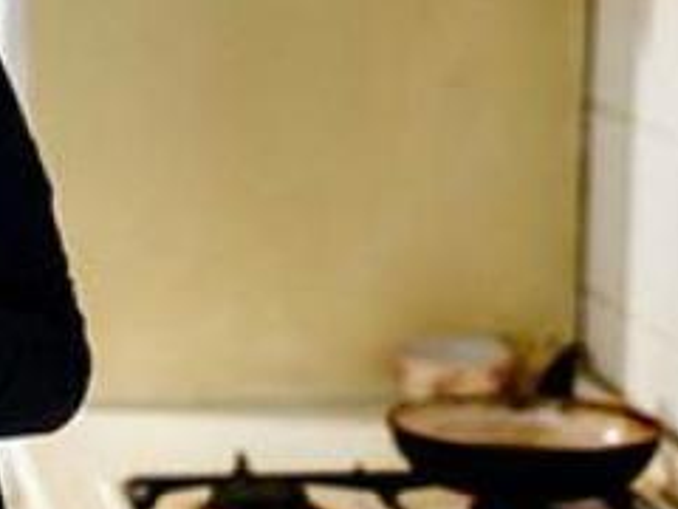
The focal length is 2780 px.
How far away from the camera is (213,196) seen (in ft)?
9.08

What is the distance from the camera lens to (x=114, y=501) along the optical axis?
245cm

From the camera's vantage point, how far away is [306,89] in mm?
2761

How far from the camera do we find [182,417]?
2.78m

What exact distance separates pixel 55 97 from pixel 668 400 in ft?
2.17

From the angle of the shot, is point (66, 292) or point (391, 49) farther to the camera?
point (391, 49)

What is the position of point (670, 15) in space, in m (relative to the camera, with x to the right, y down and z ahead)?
(0.31, -0.22, 2.59)

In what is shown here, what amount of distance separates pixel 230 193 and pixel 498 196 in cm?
27

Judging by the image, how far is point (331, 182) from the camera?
2784 millimetres

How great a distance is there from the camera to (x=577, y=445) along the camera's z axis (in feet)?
8.19

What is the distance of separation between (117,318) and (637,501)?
0.59m

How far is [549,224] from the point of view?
2835 mm

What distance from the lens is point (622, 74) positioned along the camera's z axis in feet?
8.92

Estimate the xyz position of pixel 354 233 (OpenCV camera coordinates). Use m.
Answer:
(0.02, -0.02, 2.80)

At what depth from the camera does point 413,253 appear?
2.81 metres

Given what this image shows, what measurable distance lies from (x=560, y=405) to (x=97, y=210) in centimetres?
50

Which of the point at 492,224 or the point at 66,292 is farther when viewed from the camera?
the point at 492,224

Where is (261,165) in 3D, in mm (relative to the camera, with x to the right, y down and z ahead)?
(-77, -89, 2769)

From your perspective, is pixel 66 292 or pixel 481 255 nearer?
pixel 66 292

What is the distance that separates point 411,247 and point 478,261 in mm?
72

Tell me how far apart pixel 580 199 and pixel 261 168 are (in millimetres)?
329
